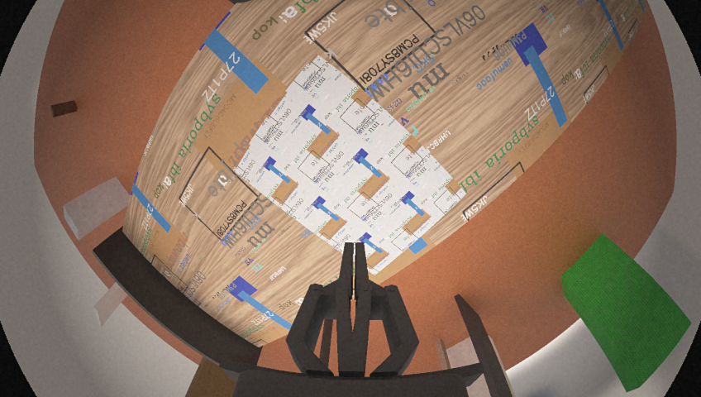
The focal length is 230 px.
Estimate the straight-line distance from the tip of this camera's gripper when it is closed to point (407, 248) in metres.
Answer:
0.219

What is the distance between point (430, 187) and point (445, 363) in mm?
2184

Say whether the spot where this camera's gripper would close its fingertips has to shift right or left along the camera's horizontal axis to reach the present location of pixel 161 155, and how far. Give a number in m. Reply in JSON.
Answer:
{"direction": "left", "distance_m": 0.344}

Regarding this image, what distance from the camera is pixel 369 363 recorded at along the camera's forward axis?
2149 millimetres

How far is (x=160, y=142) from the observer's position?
0.999 ft

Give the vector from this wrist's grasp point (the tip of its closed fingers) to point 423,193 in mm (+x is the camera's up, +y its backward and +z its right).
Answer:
(50, -156, 106)

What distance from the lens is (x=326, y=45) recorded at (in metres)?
0.253

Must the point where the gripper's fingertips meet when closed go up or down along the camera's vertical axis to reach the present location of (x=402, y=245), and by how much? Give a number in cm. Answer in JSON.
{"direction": "down", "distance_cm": 3.3}

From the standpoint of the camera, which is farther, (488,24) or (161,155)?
(161,155)

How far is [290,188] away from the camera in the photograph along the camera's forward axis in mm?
334

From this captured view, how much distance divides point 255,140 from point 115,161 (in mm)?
2201

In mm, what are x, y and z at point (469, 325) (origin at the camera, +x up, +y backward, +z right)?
(-931, -1359, 876)

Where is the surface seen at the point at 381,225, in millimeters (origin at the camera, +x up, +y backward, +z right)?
(-42, -353, 48)

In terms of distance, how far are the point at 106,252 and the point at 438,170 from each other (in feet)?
2.425

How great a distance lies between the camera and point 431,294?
1.661 m

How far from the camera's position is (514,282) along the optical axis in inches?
64.45

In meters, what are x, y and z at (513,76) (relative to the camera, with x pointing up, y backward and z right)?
(0.183, -0.251, 0.245)

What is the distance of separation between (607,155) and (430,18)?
2.385 meters

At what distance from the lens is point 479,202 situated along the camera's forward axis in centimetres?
33.4

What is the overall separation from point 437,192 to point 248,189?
0.951 ft

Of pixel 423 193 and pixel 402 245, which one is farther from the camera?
pixel 402 245

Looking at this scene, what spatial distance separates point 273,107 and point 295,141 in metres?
0.058

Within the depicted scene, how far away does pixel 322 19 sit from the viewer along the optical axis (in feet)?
0.780

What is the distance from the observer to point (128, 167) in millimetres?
1295
